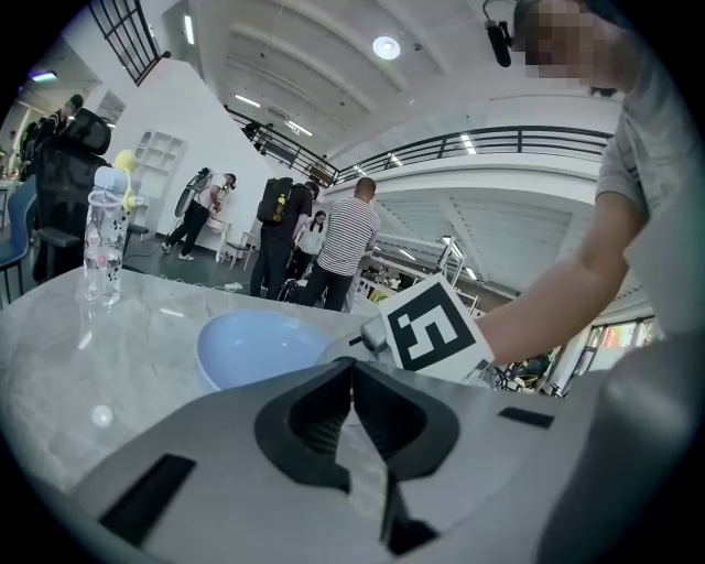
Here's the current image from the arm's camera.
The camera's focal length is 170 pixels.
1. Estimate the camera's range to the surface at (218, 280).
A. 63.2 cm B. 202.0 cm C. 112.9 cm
B
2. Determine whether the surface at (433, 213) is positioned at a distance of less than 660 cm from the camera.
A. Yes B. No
A
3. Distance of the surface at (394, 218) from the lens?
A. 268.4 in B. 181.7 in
B
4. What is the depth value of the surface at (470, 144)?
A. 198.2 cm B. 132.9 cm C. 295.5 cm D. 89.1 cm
A
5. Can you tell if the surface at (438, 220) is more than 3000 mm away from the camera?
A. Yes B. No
A
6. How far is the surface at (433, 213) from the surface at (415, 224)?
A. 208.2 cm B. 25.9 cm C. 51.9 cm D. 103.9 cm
D
